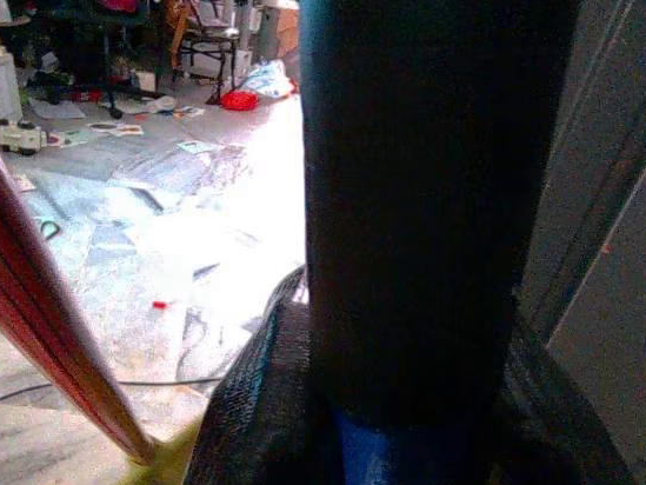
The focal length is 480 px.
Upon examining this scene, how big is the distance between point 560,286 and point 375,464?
0.454 metres

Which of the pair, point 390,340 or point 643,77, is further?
point 643,77

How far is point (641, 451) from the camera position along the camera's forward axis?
17.81 inches

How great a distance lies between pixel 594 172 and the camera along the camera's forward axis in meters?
0.399

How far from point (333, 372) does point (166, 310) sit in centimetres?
131.5

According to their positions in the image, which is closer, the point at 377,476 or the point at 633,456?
the point at 377,476

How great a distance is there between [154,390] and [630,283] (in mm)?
962

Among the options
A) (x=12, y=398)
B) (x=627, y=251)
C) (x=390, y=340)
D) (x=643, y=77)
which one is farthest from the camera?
(x=12, y=398)

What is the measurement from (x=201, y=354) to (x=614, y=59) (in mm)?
1058

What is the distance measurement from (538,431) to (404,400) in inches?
0.64

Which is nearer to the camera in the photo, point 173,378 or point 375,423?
point 375,423

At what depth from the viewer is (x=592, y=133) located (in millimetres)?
383

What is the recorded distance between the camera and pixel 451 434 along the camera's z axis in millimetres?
60

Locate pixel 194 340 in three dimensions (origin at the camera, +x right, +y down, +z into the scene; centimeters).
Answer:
(-32.2, 24.8, 121.3)

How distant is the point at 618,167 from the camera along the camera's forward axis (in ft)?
1.291

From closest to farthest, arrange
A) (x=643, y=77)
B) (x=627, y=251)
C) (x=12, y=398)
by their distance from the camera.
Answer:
1. (x=643, y=77)
2. (x=627, y=251)
3. (x=12, y=398)

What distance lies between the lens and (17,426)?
0.949 m

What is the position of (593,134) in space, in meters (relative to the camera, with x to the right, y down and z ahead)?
(0.223, -0.089, 0.384)

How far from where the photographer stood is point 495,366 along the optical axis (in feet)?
0.194

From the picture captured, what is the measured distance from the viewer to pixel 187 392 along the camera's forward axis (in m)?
1.074

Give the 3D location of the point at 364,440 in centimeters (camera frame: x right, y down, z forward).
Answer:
(0.5, 2.6, 6.1)

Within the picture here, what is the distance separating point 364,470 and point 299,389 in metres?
0.015

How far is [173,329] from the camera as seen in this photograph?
1239 mm
